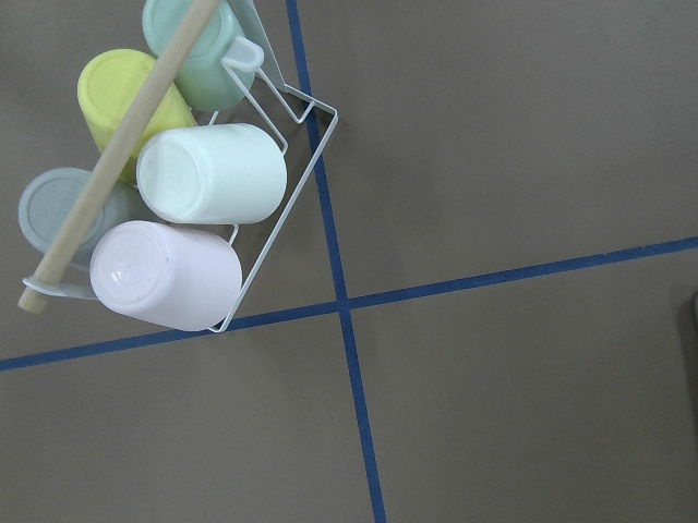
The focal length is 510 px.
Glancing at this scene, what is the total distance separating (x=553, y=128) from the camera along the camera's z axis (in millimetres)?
460

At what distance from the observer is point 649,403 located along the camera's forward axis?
0.430 meters

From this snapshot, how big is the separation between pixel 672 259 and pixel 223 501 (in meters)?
0.446

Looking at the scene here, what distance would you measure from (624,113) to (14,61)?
0.585 metres

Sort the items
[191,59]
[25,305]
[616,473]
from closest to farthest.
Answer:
[25,305]
[191,59]
[616,473]

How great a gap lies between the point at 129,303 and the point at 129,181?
10.3 cm

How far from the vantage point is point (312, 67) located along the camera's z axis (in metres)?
0.480

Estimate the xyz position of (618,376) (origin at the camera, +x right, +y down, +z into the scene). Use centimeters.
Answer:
(23.1, 9.6, 43.4)

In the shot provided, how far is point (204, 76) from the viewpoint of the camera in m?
0.343

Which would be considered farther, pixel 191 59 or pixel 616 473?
pixel 616 473

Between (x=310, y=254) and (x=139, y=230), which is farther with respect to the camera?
(x=310, y=254)

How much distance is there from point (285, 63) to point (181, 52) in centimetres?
19.3

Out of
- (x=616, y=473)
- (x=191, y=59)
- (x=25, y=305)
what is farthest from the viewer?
(x=616, y=473)

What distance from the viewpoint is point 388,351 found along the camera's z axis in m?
0.448

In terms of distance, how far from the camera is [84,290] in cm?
33.0

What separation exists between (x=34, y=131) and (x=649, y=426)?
2.043 ft

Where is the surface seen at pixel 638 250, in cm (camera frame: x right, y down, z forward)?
(25.3, -1.3, 44.4)

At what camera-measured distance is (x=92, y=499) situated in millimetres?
450

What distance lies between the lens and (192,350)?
458 mm

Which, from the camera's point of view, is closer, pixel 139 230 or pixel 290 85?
pixel 139 230

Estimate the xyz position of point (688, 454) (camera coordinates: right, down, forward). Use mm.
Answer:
(285, 160, 424)

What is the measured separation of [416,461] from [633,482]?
0.597 feet

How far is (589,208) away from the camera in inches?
17.74
